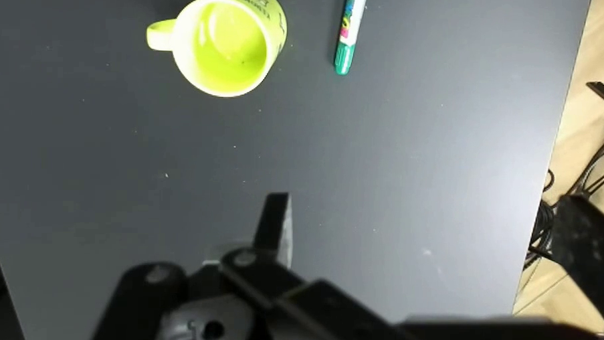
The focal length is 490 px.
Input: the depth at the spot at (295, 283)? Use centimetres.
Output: 10.6cm
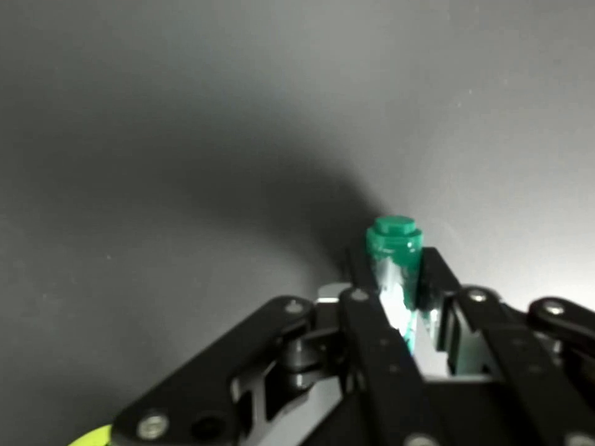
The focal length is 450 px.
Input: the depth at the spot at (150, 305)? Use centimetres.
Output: 18.0cm
